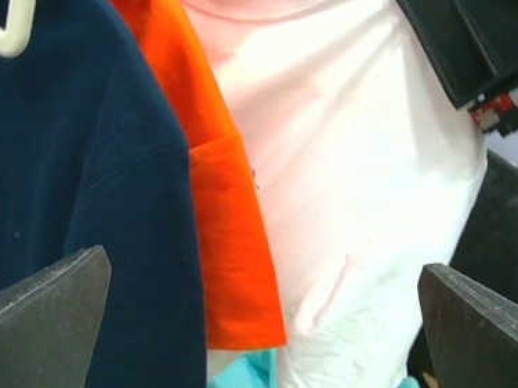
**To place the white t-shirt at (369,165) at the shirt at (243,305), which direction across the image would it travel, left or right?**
left

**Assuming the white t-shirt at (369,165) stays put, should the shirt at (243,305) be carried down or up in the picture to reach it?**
up

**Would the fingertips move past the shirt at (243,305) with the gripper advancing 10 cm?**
Yep

